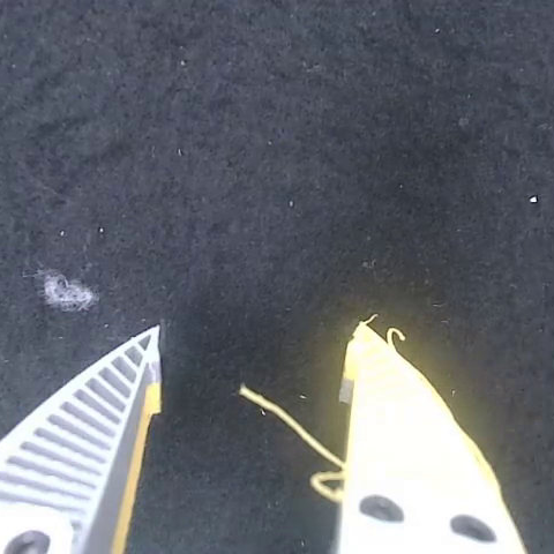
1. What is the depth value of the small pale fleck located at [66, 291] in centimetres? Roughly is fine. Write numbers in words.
Fourteen centimetres
